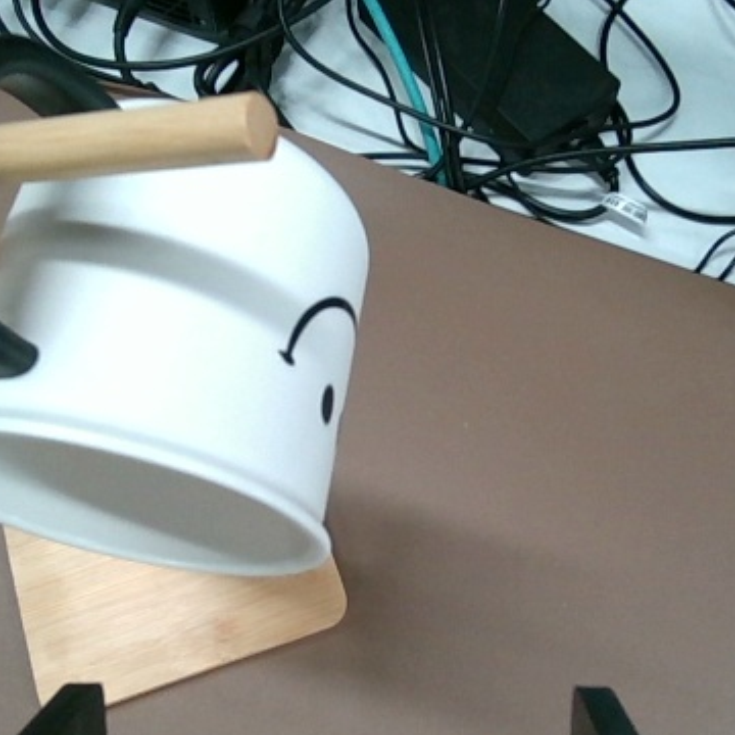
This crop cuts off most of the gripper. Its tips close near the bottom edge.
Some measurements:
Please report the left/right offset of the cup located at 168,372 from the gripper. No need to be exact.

0.03 meters left.

